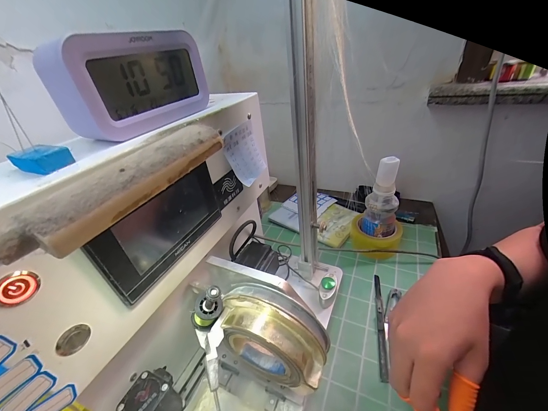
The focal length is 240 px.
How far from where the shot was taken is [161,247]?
30.1 centimetres

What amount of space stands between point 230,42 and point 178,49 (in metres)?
0.432

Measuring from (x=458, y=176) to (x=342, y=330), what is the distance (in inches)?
18.13

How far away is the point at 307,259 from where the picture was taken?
44.8cm

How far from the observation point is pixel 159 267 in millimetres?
232

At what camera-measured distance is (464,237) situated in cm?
62.7

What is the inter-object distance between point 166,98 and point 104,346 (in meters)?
0.234

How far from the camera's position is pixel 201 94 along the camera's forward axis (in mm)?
281

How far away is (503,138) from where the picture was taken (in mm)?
488

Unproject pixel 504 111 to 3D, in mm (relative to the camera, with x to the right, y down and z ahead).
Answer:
(437, -178, 453)

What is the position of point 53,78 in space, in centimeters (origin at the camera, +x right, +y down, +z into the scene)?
(-16.6, -9.5, 17.9)

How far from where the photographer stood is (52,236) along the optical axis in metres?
0.075

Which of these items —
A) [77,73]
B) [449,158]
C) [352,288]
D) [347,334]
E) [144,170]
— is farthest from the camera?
[449,158]

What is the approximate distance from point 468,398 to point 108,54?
0.434 meters

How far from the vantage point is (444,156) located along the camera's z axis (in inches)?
21.59

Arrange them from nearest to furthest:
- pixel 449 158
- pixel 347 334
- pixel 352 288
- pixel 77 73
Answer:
pixel 77 73 < pixel 347 334 < pixel 352 288 < pixel 449 158

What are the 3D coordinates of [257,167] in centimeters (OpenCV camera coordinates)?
(-2.4, -5.7, 35.9)

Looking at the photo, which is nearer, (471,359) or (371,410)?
(471,359)

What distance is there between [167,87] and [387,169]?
0.372 m

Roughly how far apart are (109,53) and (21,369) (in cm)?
23.2

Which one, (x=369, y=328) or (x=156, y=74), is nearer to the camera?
(x=156, y=74)

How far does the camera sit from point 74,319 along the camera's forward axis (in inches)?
6.99
